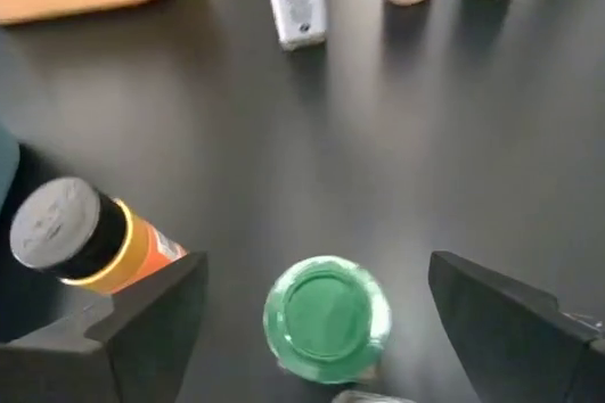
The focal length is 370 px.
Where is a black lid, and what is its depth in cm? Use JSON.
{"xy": [70, 222], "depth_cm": 16.3}
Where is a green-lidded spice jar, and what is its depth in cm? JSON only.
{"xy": [327, 307], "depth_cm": 13.2}
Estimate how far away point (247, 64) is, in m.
0.341
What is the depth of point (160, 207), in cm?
29.0
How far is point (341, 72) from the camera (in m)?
0.319
